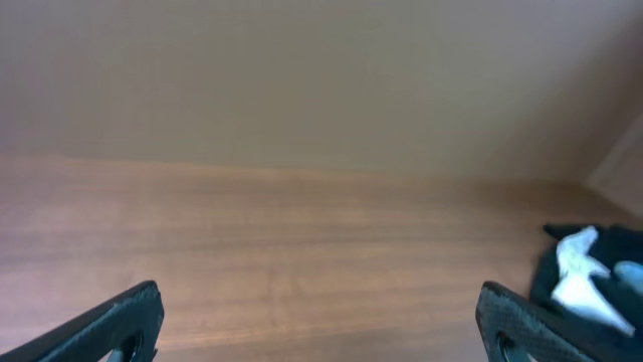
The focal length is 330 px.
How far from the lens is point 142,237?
434mm

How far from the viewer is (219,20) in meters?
0.503

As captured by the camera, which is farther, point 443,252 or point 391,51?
point 391,51

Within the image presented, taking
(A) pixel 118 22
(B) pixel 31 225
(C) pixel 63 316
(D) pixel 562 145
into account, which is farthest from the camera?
(D) pixel 562 145

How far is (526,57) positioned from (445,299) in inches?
21.27

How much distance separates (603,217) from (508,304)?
3.039ft

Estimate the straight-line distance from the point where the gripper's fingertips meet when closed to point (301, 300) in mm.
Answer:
321

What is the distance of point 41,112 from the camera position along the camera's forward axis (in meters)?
0.514

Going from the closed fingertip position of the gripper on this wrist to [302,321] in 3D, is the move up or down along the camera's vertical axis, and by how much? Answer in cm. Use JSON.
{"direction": "down", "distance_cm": 12.5}

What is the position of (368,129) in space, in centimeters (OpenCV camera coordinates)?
(9.4, -10.8, 67.2)

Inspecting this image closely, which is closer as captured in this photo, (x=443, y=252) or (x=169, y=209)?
(x=169, y=209)

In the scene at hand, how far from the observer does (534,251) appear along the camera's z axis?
0.586 metres

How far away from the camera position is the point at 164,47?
1.659 ft

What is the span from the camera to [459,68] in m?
0.647

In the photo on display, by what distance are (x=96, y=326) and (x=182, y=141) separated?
1.887 feet

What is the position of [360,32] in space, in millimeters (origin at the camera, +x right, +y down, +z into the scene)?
(65, -259, 564)

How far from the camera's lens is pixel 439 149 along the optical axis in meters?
0.746

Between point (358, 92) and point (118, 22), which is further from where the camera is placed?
point (358, 92)

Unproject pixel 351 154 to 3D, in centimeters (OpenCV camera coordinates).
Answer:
(6.1, -5.9, 69.6)

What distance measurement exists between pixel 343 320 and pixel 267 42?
17.23 inches

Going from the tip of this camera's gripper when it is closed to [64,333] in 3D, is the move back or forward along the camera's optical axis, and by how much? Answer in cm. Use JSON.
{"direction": "back", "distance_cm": 3.2}

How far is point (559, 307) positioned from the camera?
0.453 metres

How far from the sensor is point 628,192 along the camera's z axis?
0.851 m

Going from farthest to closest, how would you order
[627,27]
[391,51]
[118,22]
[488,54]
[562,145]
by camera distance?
[562,145] → [627,27] → [488,54] → [391,51] → [118,22]

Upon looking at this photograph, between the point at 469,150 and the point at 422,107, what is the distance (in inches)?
7.38

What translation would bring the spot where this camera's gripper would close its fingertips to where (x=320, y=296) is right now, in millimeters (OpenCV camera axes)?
(-1, 109, 311)

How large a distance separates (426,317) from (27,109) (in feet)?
2.188
